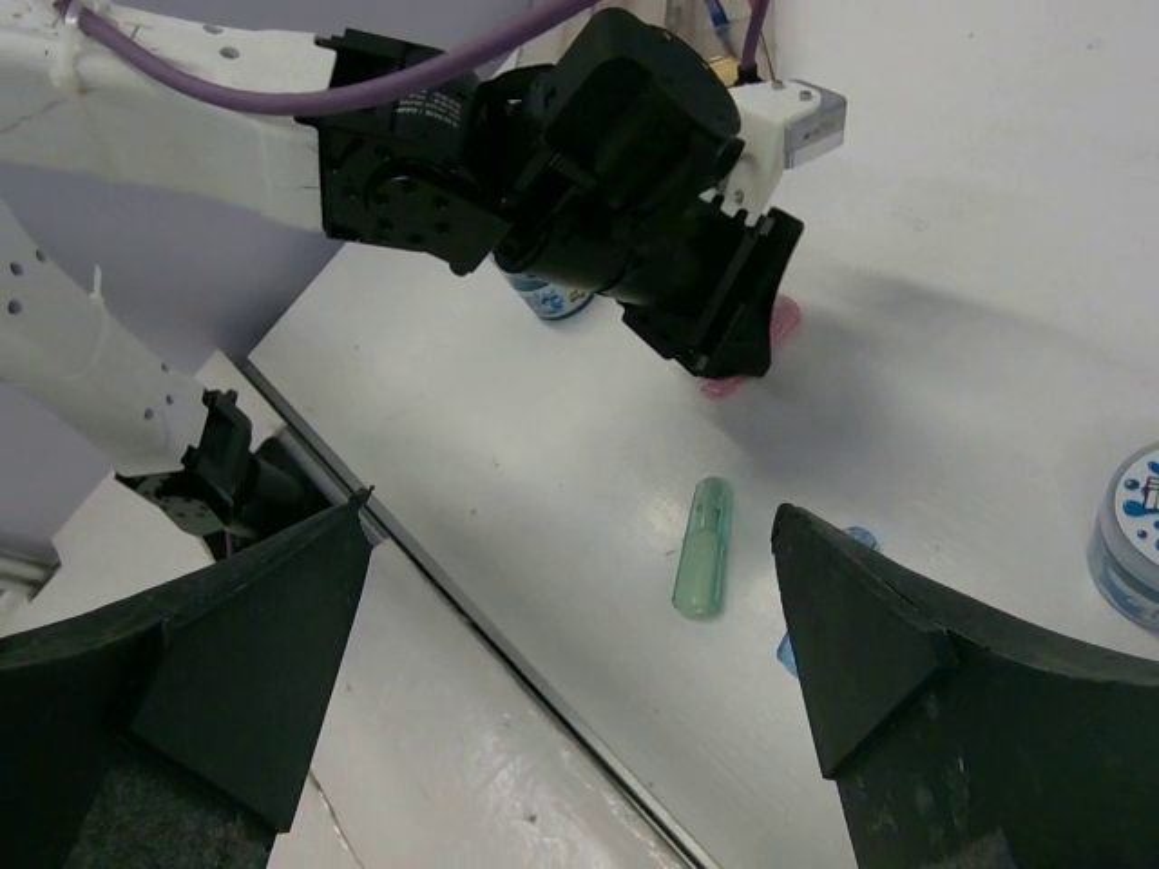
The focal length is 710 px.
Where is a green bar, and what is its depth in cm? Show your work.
Position in the image: (698, 596)
Edges: (695, 615), (711, 478)
Size in the image = sqrt((711 - 695)^2 + (615 - 478)^2) = 138 px
True size ≈ 8.4 cm
Depth = focal length * true size / size in the image = 710 * 8.4 / 138 = 43.2 cm
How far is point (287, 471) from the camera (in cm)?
62.9
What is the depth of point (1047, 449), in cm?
36.7
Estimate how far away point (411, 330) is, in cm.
66.0
